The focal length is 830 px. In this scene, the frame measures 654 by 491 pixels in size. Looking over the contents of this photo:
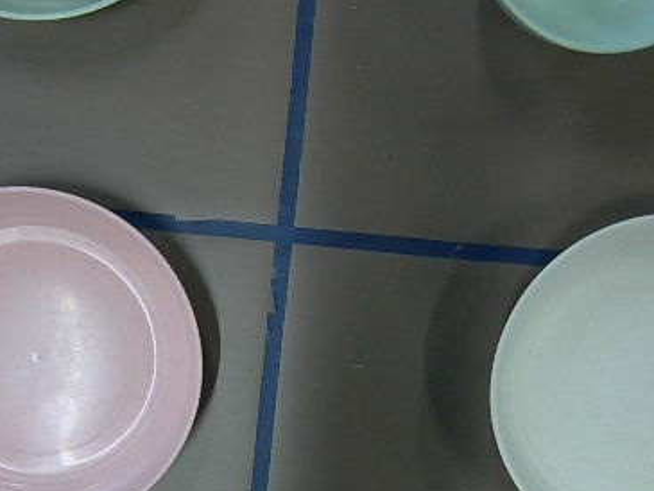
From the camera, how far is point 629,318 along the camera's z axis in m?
0.494

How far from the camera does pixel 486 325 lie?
0.499 metres

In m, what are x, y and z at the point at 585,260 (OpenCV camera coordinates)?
(0.144, 0.009, 0.472)

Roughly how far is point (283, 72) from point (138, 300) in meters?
0.158

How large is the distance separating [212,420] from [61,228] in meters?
0.144

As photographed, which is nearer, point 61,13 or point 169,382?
point 61,13

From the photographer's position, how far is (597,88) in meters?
0.494

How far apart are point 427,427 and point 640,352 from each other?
0.435 ft

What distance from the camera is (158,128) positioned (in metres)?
0.484

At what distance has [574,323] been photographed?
490 mm

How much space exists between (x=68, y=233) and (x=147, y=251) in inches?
1.92

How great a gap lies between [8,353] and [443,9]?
325 mm

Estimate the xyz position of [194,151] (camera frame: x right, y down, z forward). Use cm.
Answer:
(-7.7, -5.5, 48.6)

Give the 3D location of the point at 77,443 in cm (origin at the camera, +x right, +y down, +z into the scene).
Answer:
(-15.1, 12.0, 49.2)

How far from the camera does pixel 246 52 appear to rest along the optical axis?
0.484 meters

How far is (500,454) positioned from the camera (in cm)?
47.1

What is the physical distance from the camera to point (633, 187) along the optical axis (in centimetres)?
49.8

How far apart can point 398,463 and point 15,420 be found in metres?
0.234

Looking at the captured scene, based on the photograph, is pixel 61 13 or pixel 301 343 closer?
pixel 61 13

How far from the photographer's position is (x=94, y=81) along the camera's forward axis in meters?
0.481

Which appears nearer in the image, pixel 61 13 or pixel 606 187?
pixel 61 13
